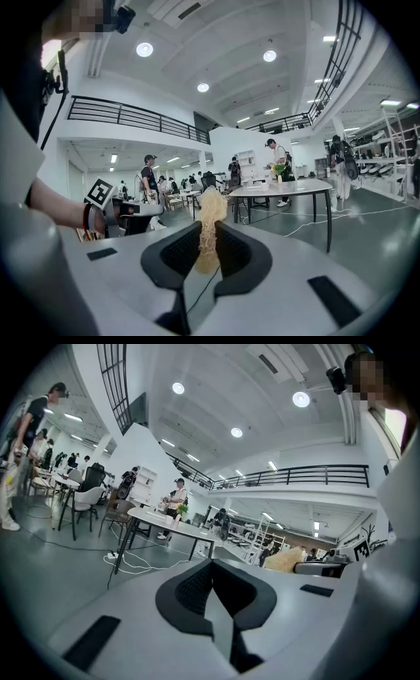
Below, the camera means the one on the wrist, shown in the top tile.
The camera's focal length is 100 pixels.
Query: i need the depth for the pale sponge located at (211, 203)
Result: 11.2 cm.
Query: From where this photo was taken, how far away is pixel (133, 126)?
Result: 244.7 cm.
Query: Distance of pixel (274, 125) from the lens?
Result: 500.7 cm.
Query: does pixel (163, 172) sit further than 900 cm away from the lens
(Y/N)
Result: N.
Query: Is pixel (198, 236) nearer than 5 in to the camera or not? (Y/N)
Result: Y.
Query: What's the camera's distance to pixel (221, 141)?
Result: 517.9 cm.
